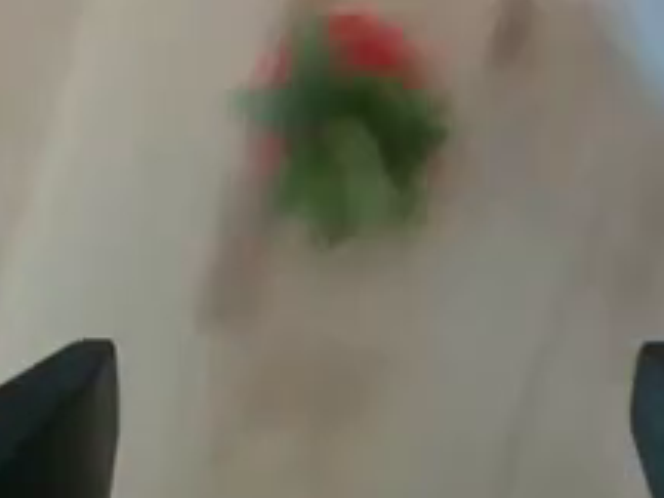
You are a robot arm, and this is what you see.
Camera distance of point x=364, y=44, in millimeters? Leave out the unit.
169

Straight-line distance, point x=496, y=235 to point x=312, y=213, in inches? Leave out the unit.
1.4

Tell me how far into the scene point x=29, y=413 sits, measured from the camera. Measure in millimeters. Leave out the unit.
83

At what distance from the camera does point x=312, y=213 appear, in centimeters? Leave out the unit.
16.9

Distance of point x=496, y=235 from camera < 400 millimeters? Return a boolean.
true

